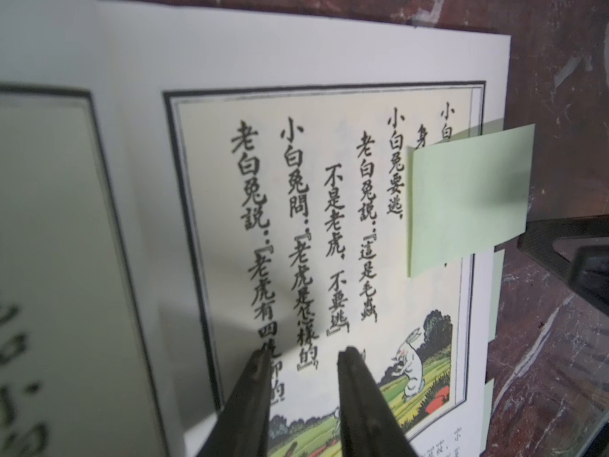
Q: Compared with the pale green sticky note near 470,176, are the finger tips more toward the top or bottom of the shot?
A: Bottom.
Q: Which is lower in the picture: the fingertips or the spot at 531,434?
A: The spot at 531,434.
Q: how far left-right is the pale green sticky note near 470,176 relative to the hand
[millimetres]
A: Right 75 mm.
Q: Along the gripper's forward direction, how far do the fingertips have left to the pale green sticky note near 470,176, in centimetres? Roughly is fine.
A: 6 cm.
